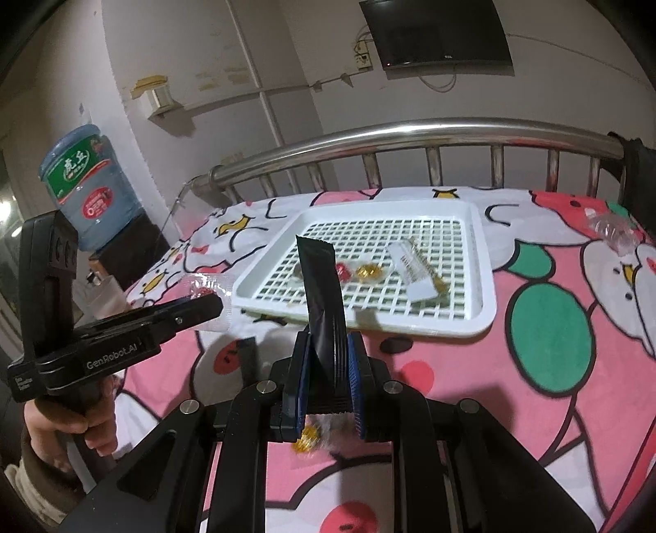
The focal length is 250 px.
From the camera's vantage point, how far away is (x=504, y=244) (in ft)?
0.940

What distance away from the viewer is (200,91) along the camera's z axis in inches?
24.83

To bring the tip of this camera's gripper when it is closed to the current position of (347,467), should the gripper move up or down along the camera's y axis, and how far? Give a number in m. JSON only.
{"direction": "down", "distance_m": 0.115}

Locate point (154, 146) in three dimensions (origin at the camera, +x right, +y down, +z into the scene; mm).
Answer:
(-496, -367, 536)

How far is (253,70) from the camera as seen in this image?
0.837 metres

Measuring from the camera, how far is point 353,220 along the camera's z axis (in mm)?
428

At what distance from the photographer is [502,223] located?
31.4cm

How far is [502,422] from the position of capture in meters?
0.139

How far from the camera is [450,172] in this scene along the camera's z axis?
50.97 inches

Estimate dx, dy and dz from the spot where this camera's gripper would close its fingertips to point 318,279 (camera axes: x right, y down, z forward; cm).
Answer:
(-0.5, -3.4, 1.1)

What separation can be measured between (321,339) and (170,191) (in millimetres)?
734

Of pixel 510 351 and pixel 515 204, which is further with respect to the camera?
pixel 515 204

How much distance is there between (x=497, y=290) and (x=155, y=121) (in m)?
0.887

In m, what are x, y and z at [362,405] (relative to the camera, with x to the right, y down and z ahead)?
(0.011, 0.040, 0.069)

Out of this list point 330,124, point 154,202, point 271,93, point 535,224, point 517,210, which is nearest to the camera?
point 535,224

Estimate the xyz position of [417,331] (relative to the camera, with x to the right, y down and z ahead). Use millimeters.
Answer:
(77, 49, 201)

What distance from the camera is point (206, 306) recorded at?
0.542ft

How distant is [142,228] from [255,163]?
438 millimetres

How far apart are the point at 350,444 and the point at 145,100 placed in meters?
0.868

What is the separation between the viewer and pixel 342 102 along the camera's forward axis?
50.39 inches

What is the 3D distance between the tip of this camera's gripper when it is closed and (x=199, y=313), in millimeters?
95

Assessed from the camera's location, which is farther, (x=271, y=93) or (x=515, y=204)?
(x=271, y=93)

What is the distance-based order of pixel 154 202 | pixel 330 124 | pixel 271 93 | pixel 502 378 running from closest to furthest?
pixel 502 378 < pixel 154 202 < pixel 271 93 < pixel 330 124

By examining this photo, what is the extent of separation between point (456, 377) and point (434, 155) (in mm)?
428

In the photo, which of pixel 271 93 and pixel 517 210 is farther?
pixel 271 93

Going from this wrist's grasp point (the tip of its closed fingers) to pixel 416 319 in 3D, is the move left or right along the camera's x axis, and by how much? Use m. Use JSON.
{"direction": "right", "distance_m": 0.077}

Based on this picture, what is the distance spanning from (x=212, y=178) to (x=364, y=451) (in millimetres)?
724
